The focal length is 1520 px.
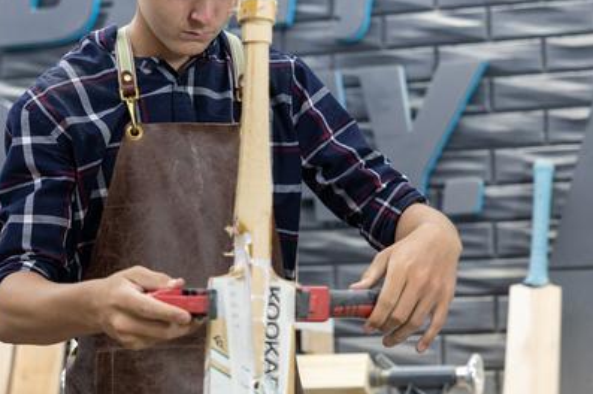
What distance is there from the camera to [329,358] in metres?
3.10

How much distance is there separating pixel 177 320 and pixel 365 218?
1.66ft

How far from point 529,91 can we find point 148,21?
8.45 ft

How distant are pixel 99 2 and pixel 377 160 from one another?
9.43ft

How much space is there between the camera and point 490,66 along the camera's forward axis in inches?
168

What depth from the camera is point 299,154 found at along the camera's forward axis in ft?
6.10

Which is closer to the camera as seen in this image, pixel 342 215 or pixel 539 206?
pixel 342 215

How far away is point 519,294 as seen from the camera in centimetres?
400

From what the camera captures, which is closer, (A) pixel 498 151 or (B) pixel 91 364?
(B) pixel 91 364

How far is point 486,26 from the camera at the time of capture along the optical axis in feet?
14.0

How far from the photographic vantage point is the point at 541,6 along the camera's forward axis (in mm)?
4226

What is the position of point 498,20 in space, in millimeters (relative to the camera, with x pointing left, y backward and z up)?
(-564, -4267, 496)

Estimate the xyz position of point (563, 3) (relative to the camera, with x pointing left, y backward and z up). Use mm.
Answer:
(-736, -4200, 533)

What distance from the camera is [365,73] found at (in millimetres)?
4345

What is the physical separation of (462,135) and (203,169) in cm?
257

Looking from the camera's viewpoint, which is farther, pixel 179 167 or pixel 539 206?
pixel 539 206

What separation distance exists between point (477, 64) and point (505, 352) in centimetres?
79

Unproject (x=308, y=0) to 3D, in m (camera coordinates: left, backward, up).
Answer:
(-0.04, -4.45, 0.58)

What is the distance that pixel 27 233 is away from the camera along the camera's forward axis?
5.43 ft

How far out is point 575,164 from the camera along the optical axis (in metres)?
4.14

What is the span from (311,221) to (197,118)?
2.56 meters
